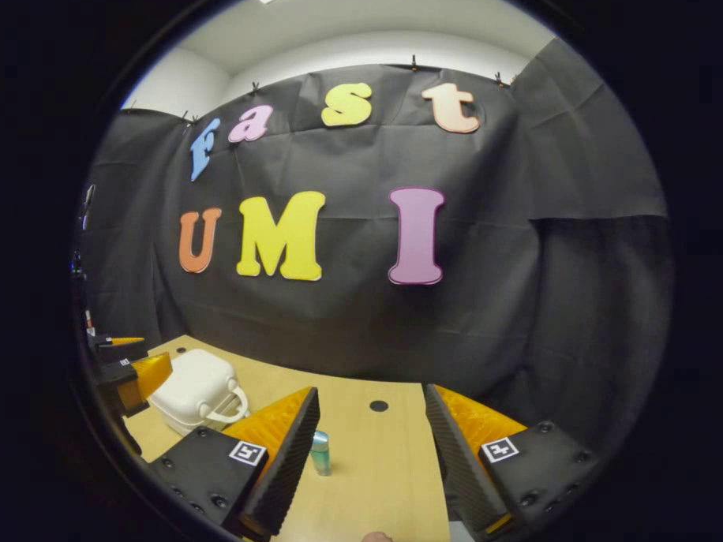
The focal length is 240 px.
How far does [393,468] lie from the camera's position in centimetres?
29.8

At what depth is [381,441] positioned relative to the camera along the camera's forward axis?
390 millimetres

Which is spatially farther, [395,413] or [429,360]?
[429,360]

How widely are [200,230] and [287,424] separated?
3.227 feet

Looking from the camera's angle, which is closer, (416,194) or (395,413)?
(395,413)

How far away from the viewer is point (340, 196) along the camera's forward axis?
69.8cm

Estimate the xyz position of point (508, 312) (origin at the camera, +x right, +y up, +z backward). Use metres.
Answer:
(0.468, -0.138, -0.643)

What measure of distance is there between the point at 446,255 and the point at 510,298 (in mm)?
266

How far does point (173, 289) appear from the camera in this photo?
33.35 inches

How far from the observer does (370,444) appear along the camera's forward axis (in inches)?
14.92

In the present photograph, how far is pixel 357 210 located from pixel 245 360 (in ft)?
2.300

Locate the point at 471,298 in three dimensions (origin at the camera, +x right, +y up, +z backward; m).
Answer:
(0.331, -0.089, -0.661)

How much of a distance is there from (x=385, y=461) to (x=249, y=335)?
0.678 m

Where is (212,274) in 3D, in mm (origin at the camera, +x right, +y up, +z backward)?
(-581, -2, -793)

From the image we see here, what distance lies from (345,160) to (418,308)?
0.577 m

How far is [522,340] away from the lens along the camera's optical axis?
0.638m

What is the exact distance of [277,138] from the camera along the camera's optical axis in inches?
28.04

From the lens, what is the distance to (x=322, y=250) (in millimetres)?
718

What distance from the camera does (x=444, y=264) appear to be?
0.667 m

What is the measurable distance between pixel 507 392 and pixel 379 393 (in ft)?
1.697
